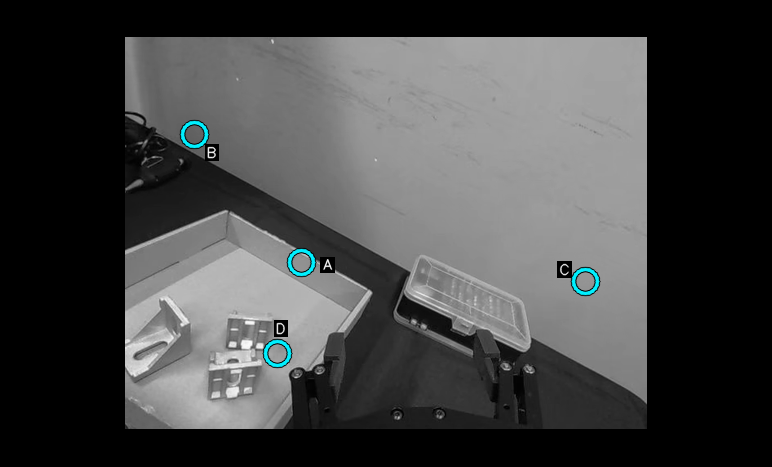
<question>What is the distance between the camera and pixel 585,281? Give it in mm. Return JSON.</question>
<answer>{"result_mm": 654}</answer>
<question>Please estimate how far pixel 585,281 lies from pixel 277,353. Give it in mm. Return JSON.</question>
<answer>{"result_mm": 625}</answer>
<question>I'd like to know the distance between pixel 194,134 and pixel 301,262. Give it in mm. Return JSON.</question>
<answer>{"result_mm": 758}</answer>
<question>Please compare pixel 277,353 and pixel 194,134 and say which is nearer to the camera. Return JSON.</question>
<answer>{"result": "pixel 277,353"}</answer>
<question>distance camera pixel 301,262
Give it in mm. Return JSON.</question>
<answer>{"result_mm": 370}</answer>
